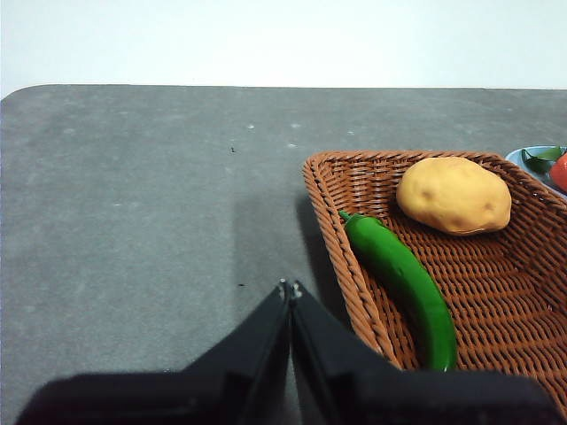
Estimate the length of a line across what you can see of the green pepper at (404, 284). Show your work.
Actual span ~ 12.5 cm
Endpoints: (361, 215), (455, 363)
Span in pixels = sqrt((455 - 361)**2 + (363 - 215)**2) = 175 px
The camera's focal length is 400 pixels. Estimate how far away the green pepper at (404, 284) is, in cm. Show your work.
Depth = focal length * actual span / span in pixels = 400 * 12.5 / 175 = 28.6 cm
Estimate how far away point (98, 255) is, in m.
0.324
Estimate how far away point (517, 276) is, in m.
0.312
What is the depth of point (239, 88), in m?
0.726
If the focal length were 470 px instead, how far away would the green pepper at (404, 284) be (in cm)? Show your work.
Depth = focal length * actual span / span in pixels = 470 * 12.5 / 175 = 33.6 cm
